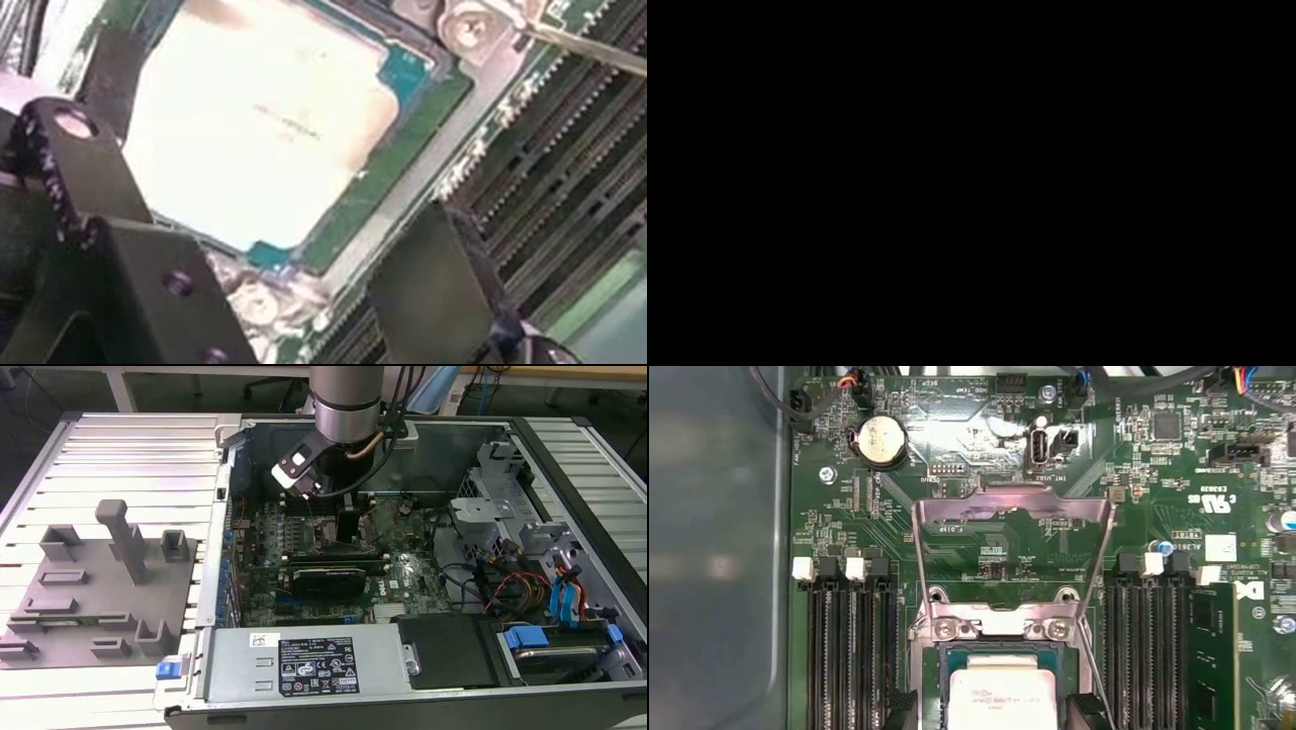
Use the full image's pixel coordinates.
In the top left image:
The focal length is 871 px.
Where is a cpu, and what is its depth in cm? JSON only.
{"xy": [257, 119], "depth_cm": 15.5}
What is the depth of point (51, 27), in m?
0.153
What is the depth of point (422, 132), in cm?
16.3
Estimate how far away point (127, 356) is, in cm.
7.6
